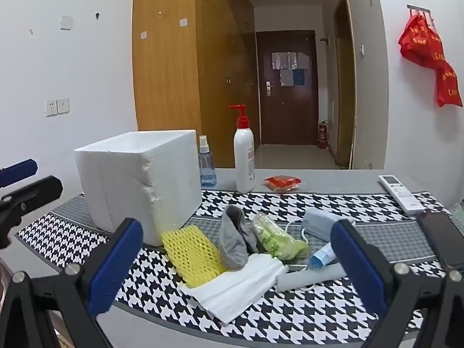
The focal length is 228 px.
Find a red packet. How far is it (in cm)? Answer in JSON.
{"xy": [282, 182], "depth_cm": 51.2}
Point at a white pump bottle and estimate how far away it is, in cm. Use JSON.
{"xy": [244, 158], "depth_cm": 50.0}
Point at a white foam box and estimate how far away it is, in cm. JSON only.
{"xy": [139, 184], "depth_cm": 30.4}
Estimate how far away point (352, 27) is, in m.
1.712
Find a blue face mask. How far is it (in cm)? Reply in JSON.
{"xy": [321, 223], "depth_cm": 32.7}
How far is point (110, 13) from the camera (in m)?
1.264
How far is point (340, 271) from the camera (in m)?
0.243
